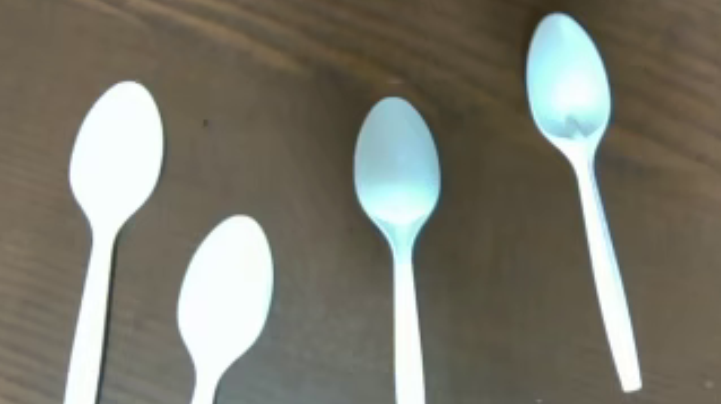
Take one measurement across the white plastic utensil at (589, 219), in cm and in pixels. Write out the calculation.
Physical size ≈ 15.6 cm
Edges: (555, 14), (613, 359)
Size in pixels = √((613 - 555)² + (359 - 14)²) = 350 px
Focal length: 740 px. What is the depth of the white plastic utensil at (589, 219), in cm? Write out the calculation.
Depth = focal length · physical size / size in pixels = 740 · 15.6 / 350 = 33.0 cm
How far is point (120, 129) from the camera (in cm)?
31.7
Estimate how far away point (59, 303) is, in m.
0.303
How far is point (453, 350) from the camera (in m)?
0.314
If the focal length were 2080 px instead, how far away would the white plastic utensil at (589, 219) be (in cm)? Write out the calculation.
Depth = focal length · physical size / size in pixels = 2080 · 15.6 / 350 = 92.7 cm
